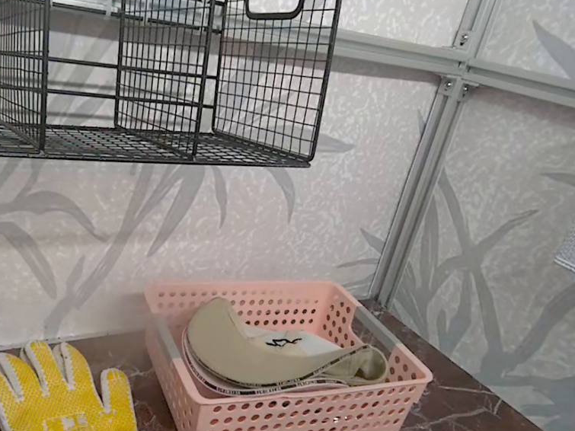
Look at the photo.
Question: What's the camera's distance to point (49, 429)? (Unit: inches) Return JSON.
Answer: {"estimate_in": 18.1}

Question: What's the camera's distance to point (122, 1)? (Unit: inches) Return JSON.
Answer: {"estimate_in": 19.8}

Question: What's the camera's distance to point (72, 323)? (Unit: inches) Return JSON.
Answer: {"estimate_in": 25.2}

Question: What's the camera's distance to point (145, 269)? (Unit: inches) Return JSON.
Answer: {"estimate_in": 27.0}

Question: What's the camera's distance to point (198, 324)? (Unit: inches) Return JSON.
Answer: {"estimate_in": 21.7}

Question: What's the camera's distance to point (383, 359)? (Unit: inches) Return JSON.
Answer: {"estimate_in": 23.1}

